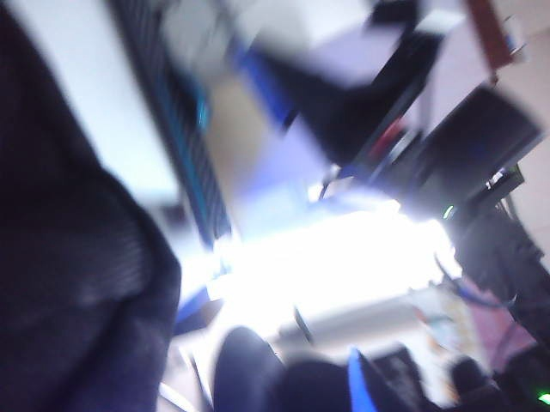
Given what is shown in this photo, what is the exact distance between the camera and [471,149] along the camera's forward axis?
280 mm

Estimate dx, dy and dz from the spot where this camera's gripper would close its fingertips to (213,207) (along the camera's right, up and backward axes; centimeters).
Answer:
(-8.1, 3.8, -41.9)

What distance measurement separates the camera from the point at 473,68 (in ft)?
1.865

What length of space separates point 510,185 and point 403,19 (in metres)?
0.149

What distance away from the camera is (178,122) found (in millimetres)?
485

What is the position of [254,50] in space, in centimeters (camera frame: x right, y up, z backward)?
(-1.9, 10.7, -26.8)

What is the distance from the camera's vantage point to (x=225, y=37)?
72.8 centimetres

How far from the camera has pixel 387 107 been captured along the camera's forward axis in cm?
22.1

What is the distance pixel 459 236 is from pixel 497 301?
80mm

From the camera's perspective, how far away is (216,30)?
727 mm

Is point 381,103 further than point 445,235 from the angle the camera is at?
No

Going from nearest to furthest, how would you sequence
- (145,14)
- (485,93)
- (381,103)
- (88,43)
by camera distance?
(381,103) < (485,93) < (88,43) < (145,14)

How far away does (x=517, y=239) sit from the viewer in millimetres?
316

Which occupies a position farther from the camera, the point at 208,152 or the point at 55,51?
the point at 208,152

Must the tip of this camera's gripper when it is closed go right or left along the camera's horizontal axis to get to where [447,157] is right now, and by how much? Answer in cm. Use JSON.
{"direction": "right", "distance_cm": 12.9}

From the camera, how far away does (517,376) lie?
0.451m

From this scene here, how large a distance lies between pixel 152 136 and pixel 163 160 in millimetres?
29

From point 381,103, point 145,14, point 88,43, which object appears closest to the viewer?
point 381,103

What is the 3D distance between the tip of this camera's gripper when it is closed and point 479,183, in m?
0.252

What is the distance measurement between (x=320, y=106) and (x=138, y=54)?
0.323 m

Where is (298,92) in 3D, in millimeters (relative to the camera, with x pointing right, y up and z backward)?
(10, 70, -237)

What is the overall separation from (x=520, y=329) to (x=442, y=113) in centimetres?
33.6

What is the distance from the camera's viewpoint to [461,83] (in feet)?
1.883

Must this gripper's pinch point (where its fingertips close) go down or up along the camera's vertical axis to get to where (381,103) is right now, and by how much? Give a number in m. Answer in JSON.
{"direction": "up", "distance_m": 0.097}

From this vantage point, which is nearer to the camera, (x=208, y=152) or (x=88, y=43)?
(x=88, y=43)

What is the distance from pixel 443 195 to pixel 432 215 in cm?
1.8

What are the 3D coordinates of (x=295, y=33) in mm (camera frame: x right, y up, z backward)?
(23, 316, -715)
